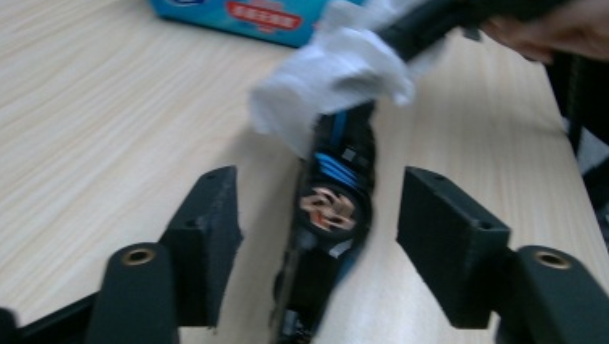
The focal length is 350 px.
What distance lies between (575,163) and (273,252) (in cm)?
25.6

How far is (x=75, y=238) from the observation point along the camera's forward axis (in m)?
0.153

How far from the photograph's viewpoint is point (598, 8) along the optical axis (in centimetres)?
15.4

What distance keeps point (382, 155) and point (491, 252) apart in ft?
0.555

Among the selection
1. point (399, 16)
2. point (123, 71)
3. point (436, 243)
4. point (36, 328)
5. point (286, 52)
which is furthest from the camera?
point (286, 52)

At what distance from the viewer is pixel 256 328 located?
0.147m

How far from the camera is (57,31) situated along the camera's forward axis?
9.78 inches

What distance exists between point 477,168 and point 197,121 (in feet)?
0.633

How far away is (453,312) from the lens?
76 millimetres

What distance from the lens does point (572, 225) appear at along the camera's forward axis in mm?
233

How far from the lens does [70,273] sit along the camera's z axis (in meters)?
0.143

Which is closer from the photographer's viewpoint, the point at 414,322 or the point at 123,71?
the point at 414,322

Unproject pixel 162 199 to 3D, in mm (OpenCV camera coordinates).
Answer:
(-73, 14, 177)

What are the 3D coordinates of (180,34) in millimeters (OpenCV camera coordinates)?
(-102, -112, 280)

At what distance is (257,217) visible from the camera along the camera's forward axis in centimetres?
18.3

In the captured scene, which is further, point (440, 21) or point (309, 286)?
point (440, 21)

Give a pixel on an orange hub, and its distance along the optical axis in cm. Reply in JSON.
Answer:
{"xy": [328, 207], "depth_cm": 9.5}

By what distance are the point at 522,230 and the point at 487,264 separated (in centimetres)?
17.9
